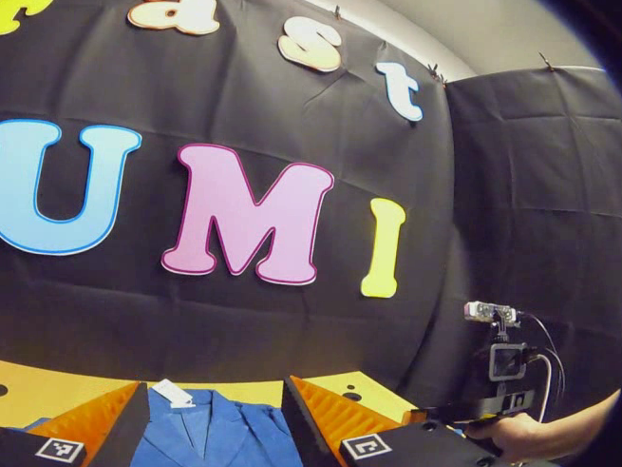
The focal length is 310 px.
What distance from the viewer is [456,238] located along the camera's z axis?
1044 mm

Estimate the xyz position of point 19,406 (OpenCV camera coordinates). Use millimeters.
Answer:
(-499, 373, 269)

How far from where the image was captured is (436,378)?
3.013 feet

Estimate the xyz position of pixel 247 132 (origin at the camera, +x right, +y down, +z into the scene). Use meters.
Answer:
(-0.123, -0.247, 0.612)

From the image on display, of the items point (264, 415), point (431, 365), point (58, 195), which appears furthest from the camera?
point (431, 365)

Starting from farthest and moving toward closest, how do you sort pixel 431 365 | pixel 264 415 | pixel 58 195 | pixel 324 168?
pixel 431 365 > pixel 324 168 > pixel 264 415 > pixel 58 195

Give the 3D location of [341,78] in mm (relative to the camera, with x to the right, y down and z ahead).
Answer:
(121, -481, 750)

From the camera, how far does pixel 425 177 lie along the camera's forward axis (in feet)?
3.08

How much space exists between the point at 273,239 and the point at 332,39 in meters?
0.71

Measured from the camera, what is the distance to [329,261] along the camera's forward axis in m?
0.75

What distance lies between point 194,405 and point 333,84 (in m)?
0.94

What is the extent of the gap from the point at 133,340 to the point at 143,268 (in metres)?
0.19

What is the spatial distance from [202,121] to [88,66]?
0.29m

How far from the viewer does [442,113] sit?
105.8cm

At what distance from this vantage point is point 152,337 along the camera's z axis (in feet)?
1.79

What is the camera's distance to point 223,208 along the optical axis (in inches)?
23.28

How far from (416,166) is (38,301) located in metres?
1.08

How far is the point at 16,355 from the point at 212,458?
0.51m

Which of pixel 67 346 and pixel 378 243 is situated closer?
pixel 67 346

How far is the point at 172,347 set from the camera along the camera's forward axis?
57.3 centimetres

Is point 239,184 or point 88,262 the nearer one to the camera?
point 88,262

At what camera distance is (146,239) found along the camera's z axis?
0.52 m
